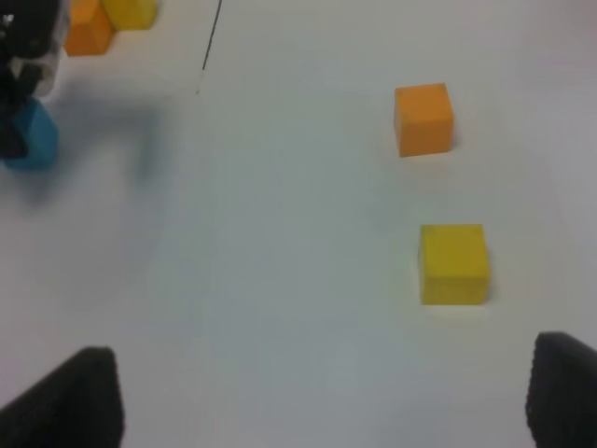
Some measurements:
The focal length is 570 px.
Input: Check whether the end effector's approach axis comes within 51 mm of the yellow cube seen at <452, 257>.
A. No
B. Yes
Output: A
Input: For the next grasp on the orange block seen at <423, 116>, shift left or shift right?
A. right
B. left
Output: A
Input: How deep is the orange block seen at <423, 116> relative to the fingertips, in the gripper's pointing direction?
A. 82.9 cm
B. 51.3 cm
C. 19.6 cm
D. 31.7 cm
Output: D
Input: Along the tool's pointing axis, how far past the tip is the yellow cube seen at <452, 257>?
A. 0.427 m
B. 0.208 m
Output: B
